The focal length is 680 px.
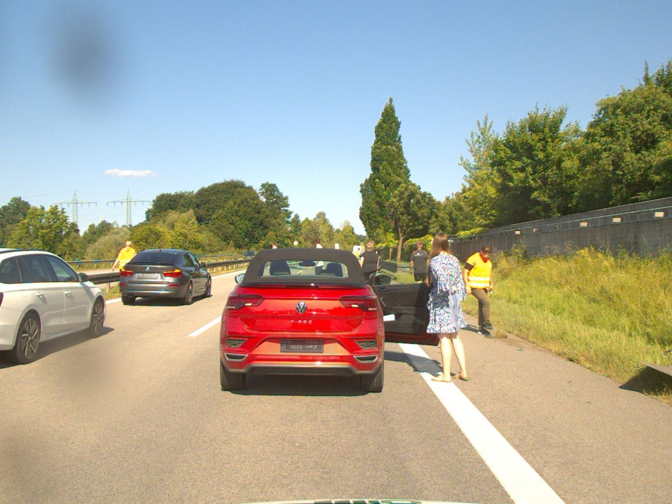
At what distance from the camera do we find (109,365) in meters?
8.96

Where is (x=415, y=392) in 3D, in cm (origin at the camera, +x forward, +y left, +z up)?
(756, -88, -149)

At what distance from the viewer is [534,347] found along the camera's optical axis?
1115 centimetres

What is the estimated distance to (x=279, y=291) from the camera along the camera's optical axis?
6906 mm

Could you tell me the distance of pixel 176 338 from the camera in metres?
11.7

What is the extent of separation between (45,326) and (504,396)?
6.24 m

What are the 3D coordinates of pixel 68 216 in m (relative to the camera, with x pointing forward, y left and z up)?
(71.15, 28.13, 3.60)

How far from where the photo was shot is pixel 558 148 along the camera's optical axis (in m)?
29.1

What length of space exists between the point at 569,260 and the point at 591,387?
1621 cm

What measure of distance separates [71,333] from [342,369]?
5.52 metres

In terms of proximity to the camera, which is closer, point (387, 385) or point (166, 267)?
point (387, 385)

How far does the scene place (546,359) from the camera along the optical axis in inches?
390

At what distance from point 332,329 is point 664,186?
15393 mm

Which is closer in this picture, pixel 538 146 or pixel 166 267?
pixel 166 267

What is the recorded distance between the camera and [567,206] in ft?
95.2

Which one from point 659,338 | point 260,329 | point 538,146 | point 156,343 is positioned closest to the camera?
point 260,329

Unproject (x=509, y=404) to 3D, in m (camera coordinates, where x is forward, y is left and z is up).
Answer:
(6.98, -1.78, -1.49)

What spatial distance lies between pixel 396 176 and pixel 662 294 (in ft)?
166

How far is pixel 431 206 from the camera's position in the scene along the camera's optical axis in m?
52.9

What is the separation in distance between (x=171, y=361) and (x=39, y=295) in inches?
77.7

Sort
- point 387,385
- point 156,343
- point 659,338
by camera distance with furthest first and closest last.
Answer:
1. point 659,338
2. point 156,343
3. point 387,385

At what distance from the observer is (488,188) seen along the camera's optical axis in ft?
129

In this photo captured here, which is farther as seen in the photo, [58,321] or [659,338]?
[659,338]
